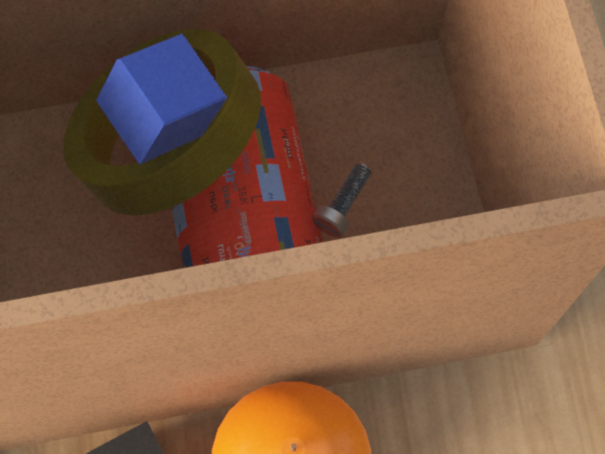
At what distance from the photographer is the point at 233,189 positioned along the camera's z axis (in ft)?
2.096

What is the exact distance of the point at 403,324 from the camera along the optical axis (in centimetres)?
58.7

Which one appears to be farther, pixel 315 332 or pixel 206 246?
pixel 206 246

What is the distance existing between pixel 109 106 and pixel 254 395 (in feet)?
0.529

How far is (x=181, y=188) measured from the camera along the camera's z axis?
59.9cm

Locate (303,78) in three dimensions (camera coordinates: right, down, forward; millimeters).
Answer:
(1, -87, 742)

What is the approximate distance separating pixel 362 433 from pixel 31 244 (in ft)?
0.707

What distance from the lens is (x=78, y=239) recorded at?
70.5cm

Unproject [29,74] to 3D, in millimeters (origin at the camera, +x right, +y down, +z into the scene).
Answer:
(-147, -83, 690)

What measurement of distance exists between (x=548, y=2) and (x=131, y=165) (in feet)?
0.673

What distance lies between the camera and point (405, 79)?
744 millimetres

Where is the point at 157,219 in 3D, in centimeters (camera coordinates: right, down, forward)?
(-8.1, -0.4, 71.1)

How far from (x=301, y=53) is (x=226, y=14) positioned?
7.3cm

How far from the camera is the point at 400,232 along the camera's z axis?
1.582ft

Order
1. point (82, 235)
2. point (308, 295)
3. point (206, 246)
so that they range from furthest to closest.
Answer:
point (82, 235), point (206, 246), point (308, 295)

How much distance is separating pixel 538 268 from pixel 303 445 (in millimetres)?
144

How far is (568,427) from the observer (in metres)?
0.682

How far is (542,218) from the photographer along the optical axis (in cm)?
48.6

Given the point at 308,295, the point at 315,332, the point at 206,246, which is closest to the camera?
the point at 308,295

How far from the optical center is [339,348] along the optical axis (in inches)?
23.86

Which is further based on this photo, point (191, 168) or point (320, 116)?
point (320, 116)

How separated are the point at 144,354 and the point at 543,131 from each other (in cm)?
20.5
